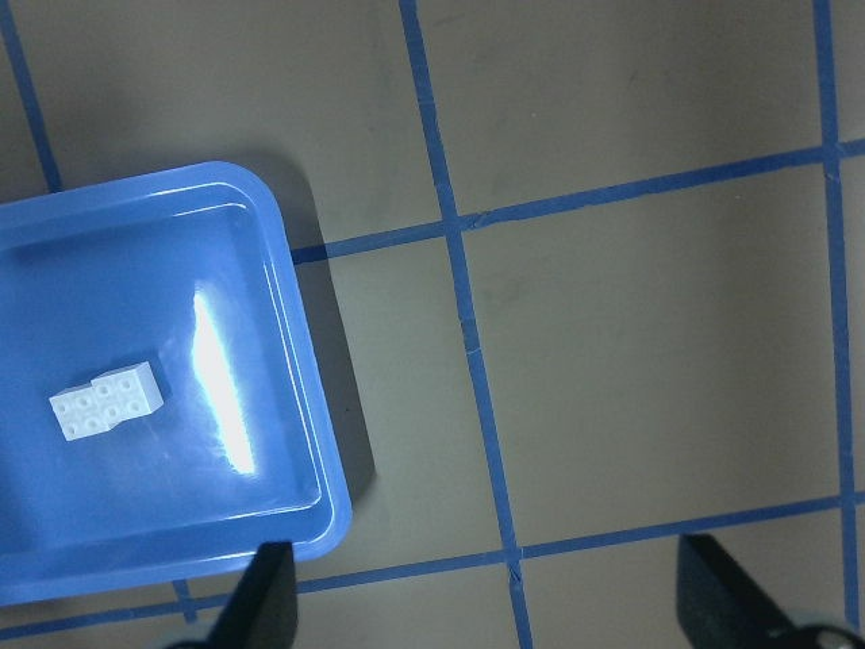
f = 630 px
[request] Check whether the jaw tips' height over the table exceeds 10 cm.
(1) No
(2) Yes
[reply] 2
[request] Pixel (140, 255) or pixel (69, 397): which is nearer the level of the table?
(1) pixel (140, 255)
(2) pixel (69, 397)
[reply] 1
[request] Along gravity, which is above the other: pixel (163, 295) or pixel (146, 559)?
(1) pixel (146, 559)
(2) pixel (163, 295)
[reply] 1
